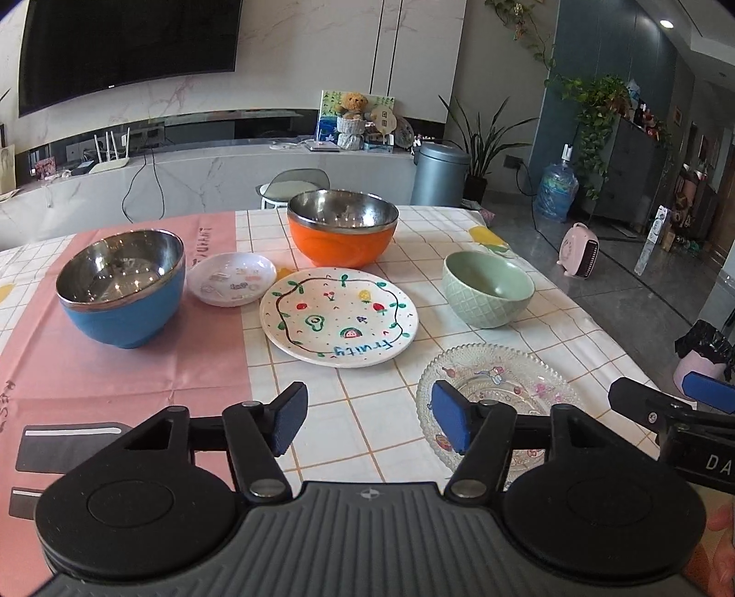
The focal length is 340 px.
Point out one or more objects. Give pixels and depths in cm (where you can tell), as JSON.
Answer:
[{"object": "glass plate", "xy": [501, 395]}, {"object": "table", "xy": [460, 221], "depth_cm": 58.0}, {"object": "steel bowl", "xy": [121, 287], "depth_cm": 24.8}, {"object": "fruit plate", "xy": [339, 317], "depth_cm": 31.0}, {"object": "small dish", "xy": [231, 279], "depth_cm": 34.1}, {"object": "ceramic bowl", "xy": [488, 288]}]

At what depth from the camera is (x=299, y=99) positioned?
1.419 metres

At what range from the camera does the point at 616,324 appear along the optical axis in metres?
1.124

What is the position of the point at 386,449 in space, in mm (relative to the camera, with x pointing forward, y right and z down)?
(212, 12, 94)

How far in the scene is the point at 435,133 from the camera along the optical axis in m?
1.751

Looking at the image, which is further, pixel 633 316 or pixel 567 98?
pixel 567 98

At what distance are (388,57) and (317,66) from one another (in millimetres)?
370

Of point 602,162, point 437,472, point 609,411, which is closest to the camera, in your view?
point 437,472

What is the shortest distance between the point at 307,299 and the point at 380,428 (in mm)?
153

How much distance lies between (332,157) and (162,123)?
33.89 inches

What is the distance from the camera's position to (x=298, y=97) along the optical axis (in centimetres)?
140.8

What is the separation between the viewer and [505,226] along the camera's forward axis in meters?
1.800

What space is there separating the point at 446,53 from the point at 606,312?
153.8 cm

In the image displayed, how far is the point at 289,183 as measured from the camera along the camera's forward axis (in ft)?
3.777

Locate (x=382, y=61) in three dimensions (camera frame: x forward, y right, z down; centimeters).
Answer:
(141.2, 7.4, -123.6)

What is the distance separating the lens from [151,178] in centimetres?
116.8

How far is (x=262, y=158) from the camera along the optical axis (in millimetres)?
1316

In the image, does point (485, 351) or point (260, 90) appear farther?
point (260, 90)
